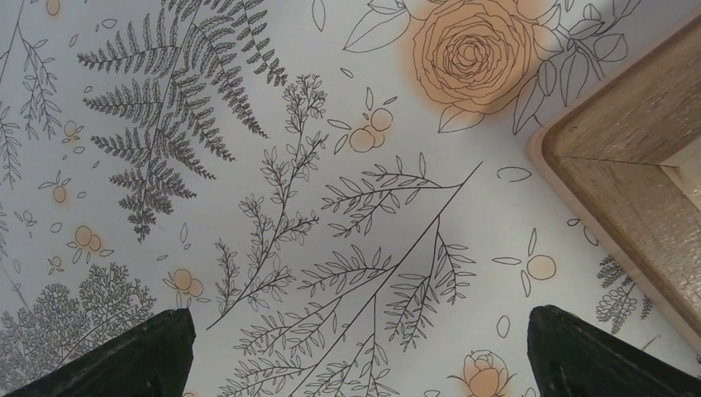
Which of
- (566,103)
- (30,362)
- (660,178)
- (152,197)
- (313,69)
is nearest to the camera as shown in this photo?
(660,178)

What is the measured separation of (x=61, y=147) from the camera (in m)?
0.173

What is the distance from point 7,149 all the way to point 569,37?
258 mm

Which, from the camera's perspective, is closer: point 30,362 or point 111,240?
point 111,240

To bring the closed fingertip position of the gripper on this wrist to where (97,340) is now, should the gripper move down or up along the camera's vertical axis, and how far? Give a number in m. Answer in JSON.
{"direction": "down", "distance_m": 0.039}

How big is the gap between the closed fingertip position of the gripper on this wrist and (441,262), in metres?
0.049

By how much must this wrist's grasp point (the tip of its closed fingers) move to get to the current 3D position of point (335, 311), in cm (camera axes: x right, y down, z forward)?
(-0.9, 1.2, 5.0)

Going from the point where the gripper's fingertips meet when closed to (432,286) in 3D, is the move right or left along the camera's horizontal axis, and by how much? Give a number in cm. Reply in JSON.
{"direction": "right", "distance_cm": 2.8}

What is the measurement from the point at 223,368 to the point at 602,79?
7.37 inches

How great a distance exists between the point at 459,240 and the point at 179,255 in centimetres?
12.2

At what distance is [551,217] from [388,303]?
6.6 centimetres

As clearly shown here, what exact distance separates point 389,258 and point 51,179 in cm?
17.3

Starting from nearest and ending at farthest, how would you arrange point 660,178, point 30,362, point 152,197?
point 660,178 < point 152,197 < point 30,362

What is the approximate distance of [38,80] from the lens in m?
0.172

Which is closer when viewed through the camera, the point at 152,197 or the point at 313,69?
the point at 313,69

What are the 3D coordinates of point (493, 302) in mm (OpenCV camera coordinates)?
(51, 38, 129)

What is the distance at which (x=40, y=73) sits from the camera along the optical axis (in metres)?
0.171

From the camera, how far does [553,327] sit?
83 millimetres

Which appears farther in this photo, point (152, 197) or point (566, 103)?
point (152, 197)

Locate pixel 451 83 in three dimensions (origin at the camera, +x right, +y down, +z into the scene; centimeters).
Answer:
(3.5, -3.9, 12.4)

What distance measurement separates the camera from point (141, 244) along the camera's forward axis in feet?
0.548

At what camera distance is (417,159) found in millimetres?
130

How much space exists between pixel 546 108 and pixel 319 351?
0.126m

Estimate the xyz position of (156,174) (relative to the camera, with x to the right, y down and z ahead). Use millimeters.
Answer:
(-88, -10, 160)

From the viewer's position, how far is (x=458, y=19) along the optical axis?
121 mm

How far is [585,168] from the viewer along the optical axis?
0.094 metres

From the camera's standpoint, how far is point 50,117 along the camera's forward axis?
17.3cm
